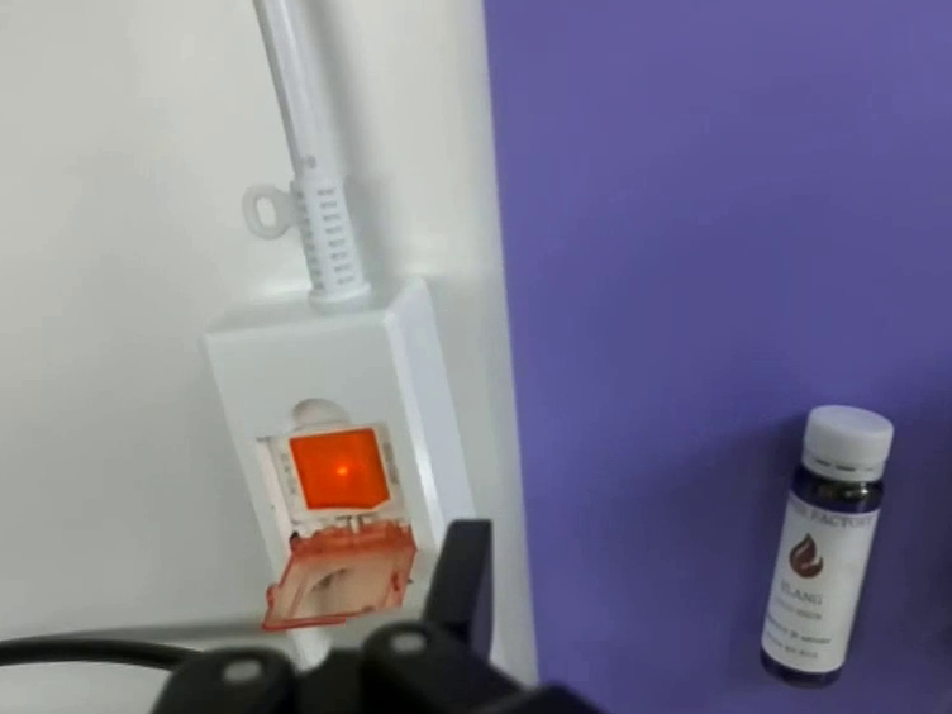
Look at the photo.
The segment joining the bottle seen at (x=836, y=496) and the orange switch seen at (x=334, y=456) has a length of 12.9 centimetres.
